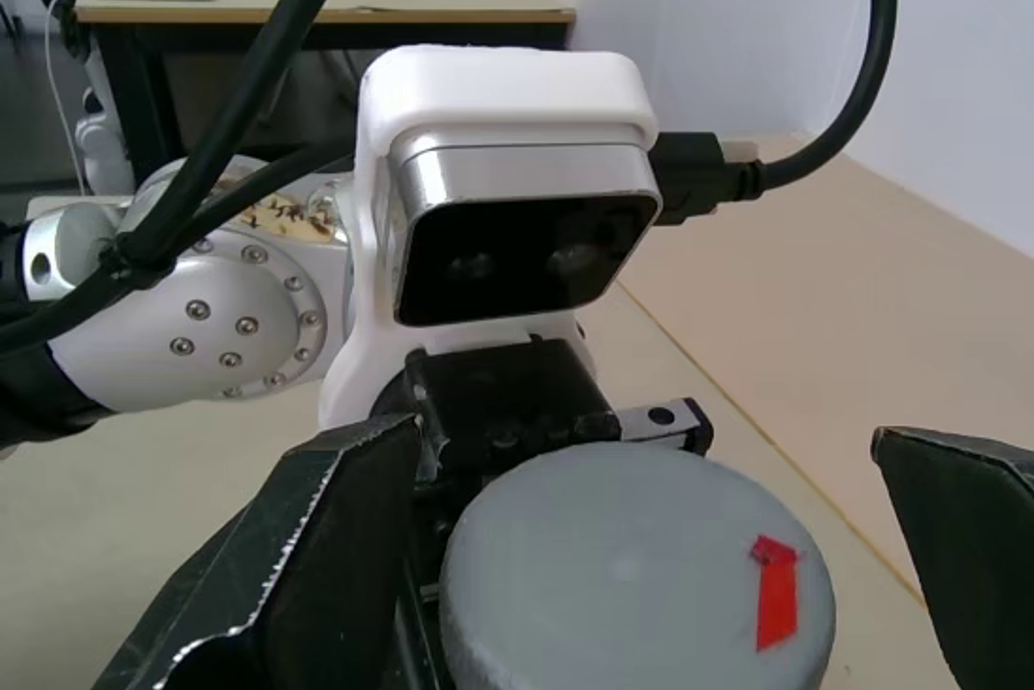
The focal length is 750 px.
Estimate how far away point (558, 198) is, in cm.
11.5
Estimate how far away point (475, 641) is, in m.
0.08
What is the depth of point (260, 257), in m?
0.19
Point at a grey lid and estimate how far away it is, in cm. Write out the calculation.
Location: (599, 572)
Opposite edges: (443, 593), (831, 593)
Size in pixels = 831 - 443 = 388 px
Real size ~ 4.8 cm
Distance = focal length * real size / size in pixels = 750 * 4.8 / 388 = 9.3 cm
